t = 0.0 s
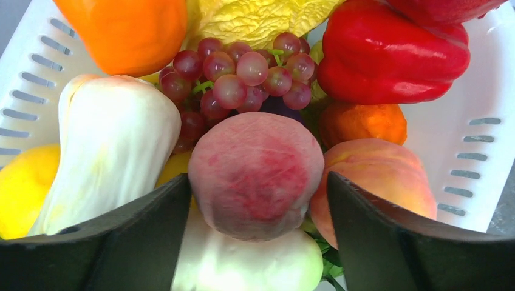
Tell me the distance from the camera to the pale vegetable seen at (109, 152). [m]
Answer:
0.120
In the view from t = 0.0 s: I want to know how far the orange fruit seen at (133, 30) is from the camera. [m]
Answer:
0.121
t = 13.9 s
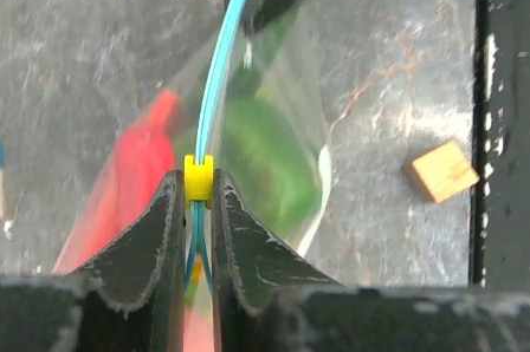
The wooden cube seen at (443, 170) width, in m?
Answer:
0.033
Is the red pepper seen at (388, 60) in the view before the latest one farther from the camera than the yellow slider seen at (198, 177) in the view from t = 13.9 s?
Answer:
Yes
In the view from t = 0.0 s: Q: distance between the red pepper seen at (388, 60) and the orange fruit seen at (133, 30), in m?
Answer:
0.140
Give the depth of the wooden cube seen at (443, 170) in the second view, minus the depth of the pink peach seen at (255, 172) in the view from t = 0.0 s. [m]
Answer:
0.204
